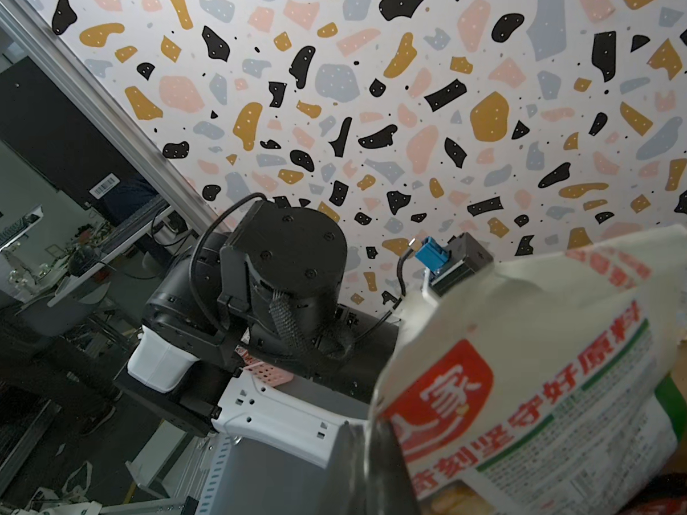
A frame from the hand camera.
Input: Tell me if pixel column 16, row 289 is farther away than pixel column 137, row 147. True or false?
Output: true
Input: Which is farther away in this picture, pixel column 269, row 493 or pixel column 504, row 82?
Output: pixel column 269, row 493
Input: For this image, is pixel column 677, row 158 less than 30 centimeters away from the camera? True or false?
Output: false
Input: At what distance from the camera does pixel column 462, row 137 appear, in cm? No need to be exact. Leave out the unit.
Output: 53
